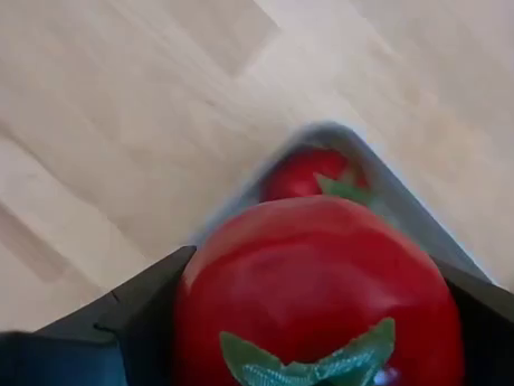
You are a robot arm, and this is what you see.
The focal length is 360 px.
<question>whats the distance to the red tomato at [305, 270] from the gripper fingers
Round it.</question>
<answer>About 0.04 m from the red tomato at [305, 270].</answer>
